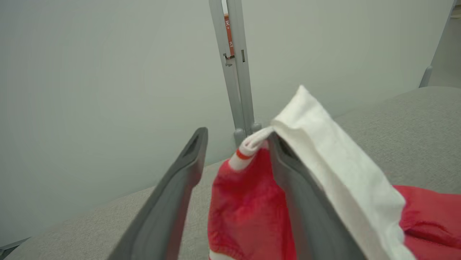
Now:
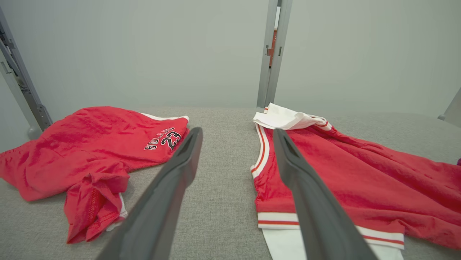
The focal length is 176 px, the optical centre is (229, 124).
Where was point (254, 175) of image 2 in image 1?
out of view
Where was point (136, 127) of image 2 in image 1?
out of view
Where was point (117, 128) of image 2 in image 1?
out of view
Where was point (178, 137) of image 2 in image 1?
out of view
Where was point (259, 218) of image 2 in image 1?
out of view
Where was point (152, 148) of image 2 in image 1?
out of view
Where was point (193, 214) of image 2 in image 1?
out of view
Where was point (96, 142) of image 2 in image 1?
out of view
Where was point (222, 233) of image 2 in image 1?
out of view
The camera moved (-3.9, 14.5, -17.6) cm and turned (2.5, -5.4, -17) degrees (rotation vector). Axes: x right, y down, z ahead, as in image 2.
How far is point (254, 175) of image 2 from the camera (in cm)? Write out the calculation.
In image 1: out of view, so can't triangulate
Estimated depth ≈ 23.2 cm
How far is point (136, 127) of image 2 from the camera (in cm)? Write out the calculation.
In image 1: out of view, so can't triangulate
Estimated depth ≈ 35.3 cm
